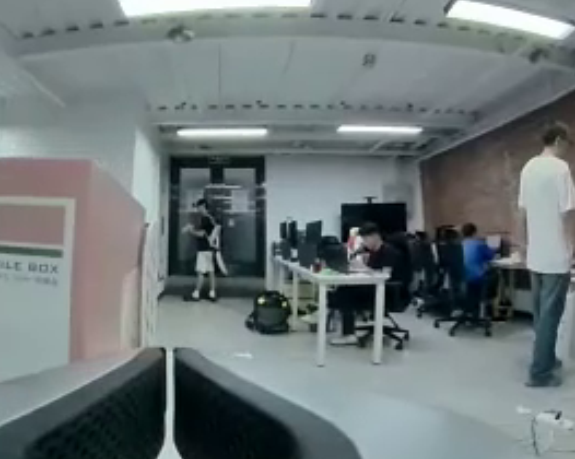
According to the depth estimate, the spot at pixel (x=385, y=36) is 2.64 metres from the camera.
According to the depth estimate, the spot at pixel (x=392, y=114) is 4.67 metres from the camera.
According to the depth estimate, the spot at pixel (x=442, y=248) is 3.91 metres from the camera.
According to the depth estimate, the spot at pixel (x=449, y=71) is 3.60 metres from the camera.
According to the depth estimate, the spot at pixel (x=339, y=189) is 5.33 metres from the camera.
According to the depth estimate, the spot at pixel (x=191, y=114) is 4.27 metres from the camera.
